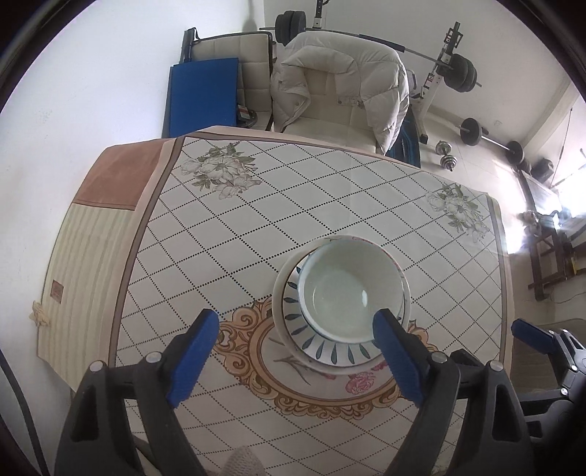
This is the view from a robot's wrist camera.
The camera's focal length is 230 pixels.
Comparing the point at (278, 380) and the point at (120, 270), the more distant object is the point at (120, 270).
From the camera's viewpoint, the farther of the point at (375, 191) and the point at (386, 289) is the point at (375, 191).
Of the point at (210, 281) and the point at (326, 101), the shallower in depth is the point at (210, 281).
